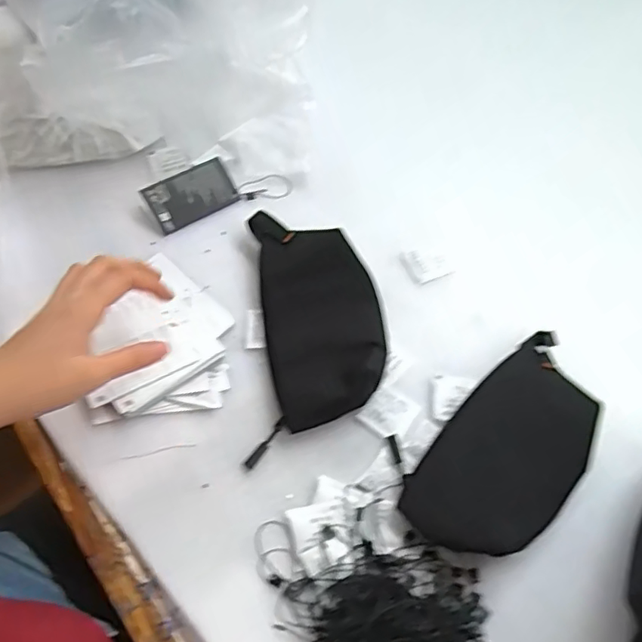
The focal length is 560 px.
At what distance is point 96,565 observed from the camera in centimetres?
40.2

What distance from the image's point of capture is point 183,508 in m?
0.420

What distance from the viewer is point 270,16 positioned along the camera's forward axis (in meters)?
0.653

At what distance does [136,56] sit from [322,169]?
0.212 metres

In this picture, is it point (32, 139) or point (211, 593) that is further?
point (32, 139)

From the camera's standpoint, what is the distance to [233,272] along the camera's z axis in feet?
1.774

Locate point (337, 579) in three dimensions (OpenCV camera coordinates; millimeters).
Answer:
(12, 181, 395)

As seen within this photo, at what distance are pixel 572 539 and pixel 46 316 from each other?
0.418m

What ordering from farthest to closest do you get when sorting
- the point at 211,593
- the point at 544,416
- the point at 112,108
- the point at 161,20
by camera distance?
the point at 112,108 → the point at 161,20 → the point at 544,416 → the point at 211,593

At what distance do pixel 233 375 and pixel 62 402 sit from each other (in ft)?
0.485

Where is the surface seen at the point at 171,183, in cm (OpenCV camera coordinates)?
(-15.1, -13.9, 56.9)

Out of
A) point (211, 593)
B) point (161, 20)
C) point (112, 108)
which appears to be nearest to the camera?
point (211, 593)

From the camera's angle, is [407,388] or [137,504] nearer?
[137,504]

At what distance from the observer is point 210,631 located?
1.255 feet

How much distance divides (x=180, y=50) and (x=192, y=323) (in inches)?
10.26

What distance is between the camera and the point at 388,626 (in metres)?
0.365

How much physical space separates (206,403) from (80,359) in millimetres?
122

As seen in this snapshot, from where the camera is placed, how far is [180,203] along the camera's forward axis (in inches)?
22.50

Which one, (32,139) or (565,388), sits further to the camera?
(32,139)

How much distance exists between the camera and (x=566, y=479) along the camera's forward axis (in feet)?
1.414

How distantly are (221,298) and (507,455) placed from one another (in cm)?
28.0

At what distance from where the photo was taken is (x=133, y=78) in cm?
53.1

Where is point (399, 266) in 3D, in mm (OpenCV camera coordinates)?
(77, -54, 555)
